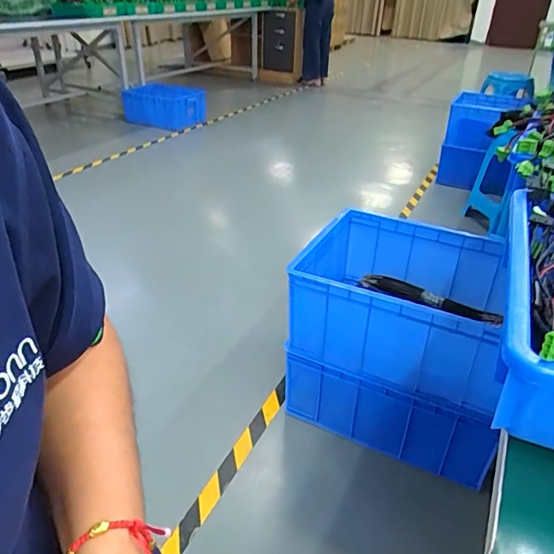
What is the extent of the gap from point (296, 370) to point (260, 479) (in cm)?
26.8

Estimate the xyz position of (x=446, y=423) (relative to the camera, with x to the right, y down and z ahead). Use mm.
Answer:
(372, 322, 1034)

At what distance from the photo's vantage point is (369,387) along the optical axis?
1085 mm

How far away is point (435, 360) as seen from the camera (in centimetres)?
98.0

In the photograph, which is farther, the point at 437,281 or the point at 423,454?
the point at 437,281

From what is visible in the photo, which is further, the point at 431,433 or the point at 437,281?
the point at 437,281

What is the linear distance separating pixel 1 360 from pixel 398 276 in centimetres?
119.2

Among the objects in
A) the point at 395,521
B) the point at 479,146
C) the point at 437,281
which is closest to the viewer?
the point at 395,521

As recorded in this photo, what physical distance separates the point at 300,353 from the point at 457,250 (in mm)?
502

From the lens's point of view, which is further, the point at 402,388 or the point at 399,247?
the point at 399,247

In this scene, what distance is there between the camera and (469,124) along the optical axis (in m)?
2.56

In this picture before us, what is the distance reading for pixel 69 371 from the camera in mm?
337

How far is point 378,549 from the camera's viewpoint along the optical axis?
0.97 metres

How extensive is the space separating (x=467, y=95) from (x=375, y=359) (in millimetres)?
2133

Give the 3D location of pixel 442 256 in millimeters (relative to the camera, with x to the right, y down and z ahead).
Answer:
(434, -53, 1233)

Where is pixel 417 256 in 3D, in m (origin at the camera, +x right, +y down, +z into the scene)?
(0.380, -0.054, 1.268)

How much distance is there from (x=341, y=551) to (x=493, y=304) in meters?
0.69

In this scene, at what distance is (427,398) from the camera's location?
1.02m

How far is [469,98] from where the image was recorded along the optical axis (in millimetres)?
2551

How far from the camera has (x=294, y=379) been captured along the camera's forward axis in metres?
1.21

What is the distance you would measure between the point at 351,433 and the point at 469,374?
0.36 m

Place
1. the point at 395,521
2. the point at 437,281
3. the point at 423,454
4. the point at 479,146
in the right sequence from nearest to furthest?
the point at 395,521, the point at 423,454, the point at 437,281, the point at 479,146

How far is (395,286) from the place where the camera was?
50.86 inches
